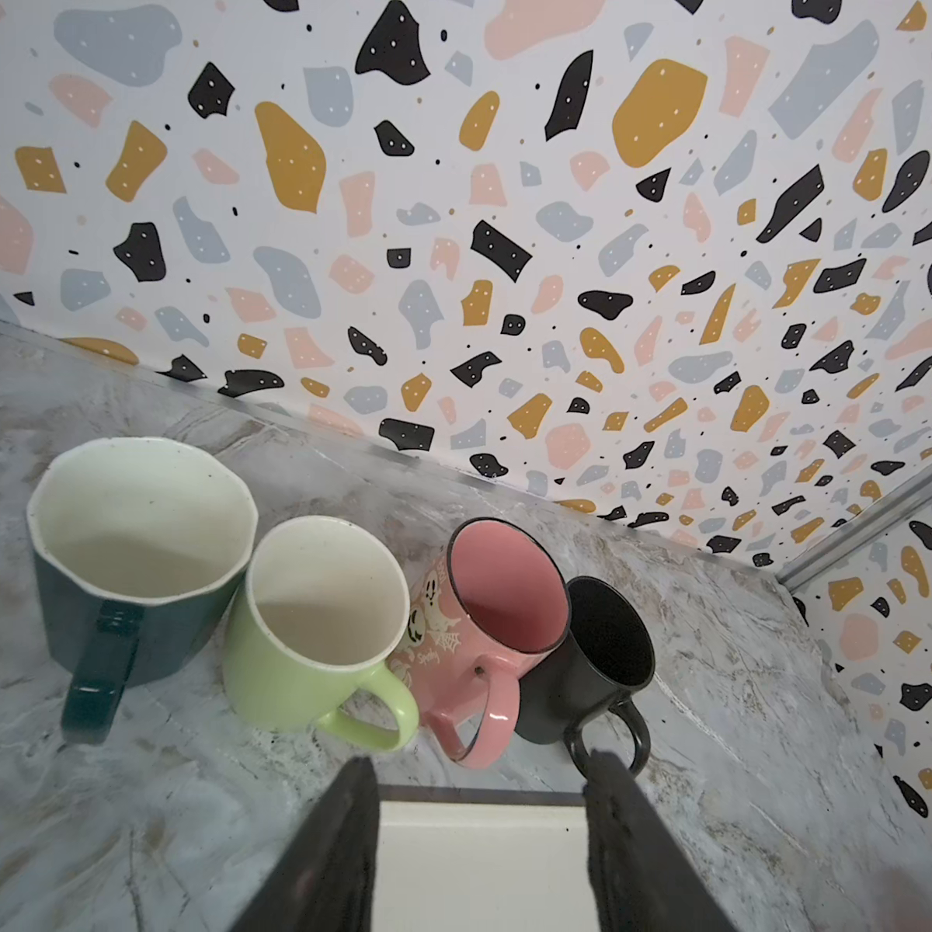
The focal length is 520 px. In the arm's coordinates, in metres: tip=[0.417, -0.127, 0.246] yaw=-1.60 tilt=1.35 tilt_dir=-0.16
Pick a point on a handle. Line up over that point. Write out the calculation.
Handle: at (103, 668)
Where the gripper would land: below the image
Error right in the image ≈ -0.083 m
Error up in the image ≈ 0.071 m
Image right, in the arm's axes = (cos(yaw), sin(yaw)) = (cos(-1.60), sin(-1.60)) = (-0.029, -1.000)
Image up, in the arm's axes = (-sin(yaw), cos(yaw)) = (1.000, -0.029)
Move = error right × image right + error up × image up = -0.083 × (-0.029, -1.000) + 0.071 × (1.000, -0.029) = (0.073, 0.081) m
Goal = tip + move = (0.417, -0.127) + (0.073, 0.081) = (0.490, -0.046) m
Distance to move = √(0.073² + 0.081²) = 0.109 m
Already lined up (within 0.02 m)? 0.109 ≥ 0.02, so no
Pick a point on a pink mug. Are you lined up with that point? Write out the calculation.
Pink mug: at (492, 577)
Where the gripper would land: below the image
Error right in the image ≈ 0.096 m
Error up in the image ≈ 0.193 m
Image right, in the arm's axes = (cos(yaw), sin(yaw)) = (cos(-1.60), sin(-1.60)) = (-0.029, -1.000)
Image up, in the arm's axes = (-sin(yaw), cos(yaw)) = (1.000, -0.029)
Move = error right × image right + error up × image up = 0.096 × (-0.029, -1.000) + 0.193 × (1.000, -0.029) = (0.190, -0.102) m
Goal = tip + move = (0.417, -0.127) + (0.190, -0.102) = (0.607, -0.229) m
Distance to move = √(0.190² + (-0.102)²) = 0.216 m
Lined up (within 0.02 m)? 0.216 ≥ 0.02, so no
